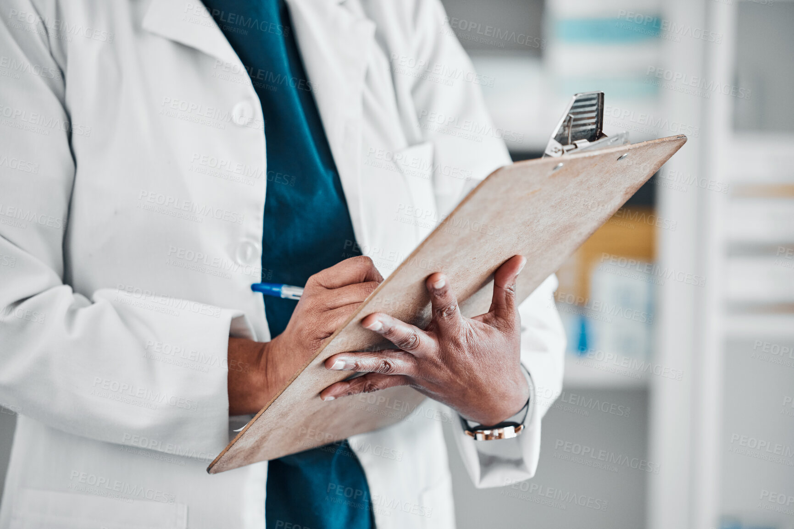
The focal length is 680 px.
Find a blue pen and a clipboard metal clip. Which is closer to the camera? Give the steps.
Blue pen: pixel (279, 290), depth ≈ 47.0 cm
Clipboard metal clip: pixel (583, 128), depth ≈ 36.8 cm
Compare the depths: 36.8 < 47.0
Answer: clipboard metal clip
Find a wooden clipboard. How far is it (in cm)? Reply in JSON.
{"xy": [469, 261], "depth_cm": 35.9}
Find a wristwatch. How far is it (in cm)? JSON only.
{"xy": [502, 427], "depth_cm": 49.8}
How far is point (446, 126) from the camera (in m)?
0.628
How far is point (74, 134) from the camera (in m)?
0.474
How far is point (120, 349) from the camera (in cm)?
43.9
